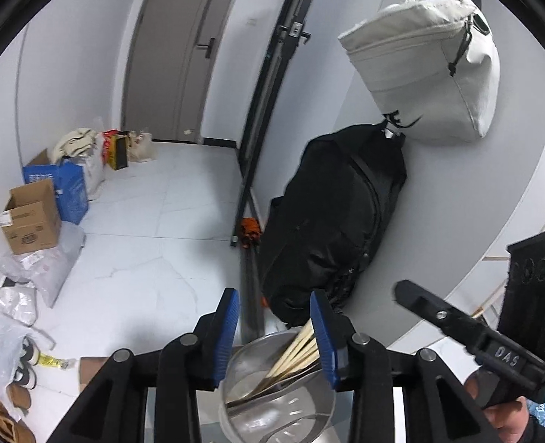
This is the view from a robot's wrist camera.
### Is pixel [313, 100] at less than 1400 mm from the camera? Answer yes or no.
Yes.

### Taking depth into account, what's the distance between pixel [149, 215] and pixel [402, 141]? Answer in a sentence.
Pixel [149, 215] and pixel [402, 141] are 1205 mm apart.

### How far does the camera sit from pixel [402, 141]? Answer in a sentence.
The depth of pixel [402, 141] is 355 mm.

### From pixel [128, 180], how far is pixel [313, 100]? Answer in a sentence.
From pixel [128, 180] to pixel [313, 100] it is 1283 mm.

### I'm trying to figure out if pixel [128, 180] or pixel [145, 222] is closer to the camera. Which? Answer in a sentence.
Of pixel [128, 180] and pixel [145, 222], the one in front from the camera's view is pixel [145, 222].

### So how far is pixel [312, 133] from pixel [145, 222]? Answer in a sentence.
The distance of pixel [312, 133] from pixel [145, 222] is about 920 mm.

